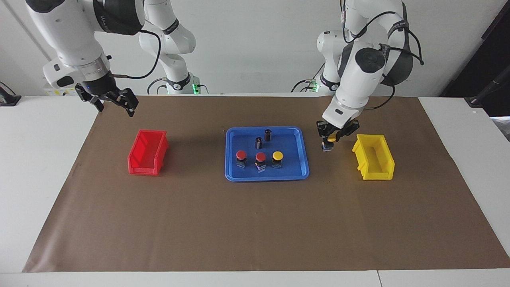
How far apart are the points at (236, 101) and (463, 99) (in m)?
1.182
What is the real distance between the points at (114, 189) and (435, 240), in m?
1.177
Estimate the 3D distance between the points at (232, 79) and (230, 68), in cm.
10.4
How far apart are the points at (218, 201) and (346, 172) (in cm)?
52.3
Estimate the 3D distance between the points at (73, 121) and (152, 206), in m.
0.610
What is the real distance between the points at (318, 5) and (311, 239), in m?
1.356
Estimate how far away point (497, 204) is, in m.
0.942
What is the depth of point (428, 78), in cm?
201.0
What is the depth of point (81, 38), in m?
0.498
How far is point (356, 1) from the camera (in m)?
0.719
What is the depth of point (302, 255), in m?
0.810
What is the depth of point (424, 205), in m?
0.924
